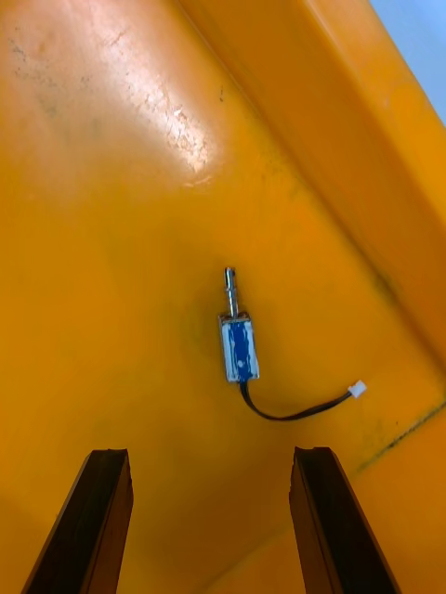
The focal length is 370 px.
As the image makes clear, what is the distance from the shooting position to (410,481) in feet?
0.585

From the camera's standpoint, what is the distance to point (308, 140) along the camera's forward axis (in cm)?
14.4

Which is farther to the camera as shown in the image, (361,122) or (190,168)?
(190,168)

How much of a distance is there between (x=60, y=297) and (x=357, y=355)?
149mm

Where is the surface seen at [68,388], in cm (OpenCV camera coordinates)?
(-7.1, 4.9, 17.7)

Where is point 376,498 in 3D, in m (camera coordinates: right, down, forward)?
(0.082, 0.107, 0.183)

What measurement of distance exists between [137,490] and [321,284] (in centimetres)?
14.4

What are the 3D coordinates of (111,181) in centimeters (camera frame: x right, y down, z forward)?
(-4.6, -4.7, 16.1)

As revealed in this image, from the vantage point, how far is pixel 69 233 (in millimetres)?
164

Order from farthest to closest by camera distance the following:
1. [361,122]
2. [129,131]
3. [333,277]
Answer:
[333,277], [129,131], [361,122]

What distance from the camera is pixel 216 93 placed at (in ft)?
0.519

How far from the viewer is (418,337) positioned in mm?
186

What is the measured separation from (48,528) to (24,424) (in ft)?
0.200

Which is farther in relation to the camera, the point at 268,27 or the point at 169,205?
the point at 169,205

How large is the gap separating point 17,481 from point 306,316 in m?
0.168

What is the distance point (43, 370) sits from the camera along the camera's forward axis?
0.174m

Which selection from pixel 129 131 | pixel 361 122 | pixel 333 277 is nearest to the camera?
pixel 361 122

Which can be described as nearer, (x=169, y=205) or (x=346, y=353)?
(x=169, y=205)

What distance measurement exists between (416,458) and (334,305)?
91 mm

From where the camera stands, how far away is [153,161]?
0.529 feet

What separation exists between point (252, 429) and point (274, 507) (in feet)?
0.166

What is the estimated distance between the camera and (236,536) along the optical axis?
0.661ft

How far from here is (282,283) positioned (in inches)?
6.97
